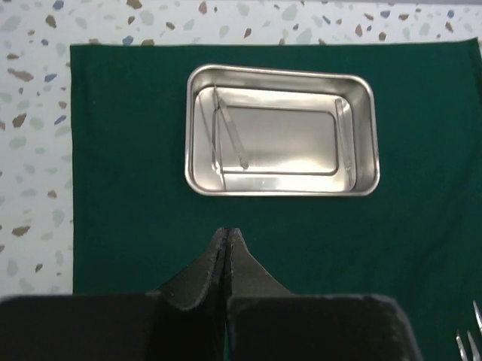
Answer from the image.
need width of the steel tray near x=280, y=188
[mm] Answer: My estimate is 163 mm.
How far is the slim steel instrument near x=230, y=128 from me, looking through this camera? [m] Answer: 0.391 m.
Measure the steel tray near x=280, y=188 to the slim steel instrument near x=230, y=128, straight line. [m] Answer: 0.103 m
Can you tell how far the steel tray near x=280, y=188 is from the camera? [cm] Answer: The steel tray near x=280, y=188 sits about 38.7 cm away.
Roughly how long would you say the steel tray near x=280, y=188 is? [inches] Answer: Roughly 9.7 in at its longest.
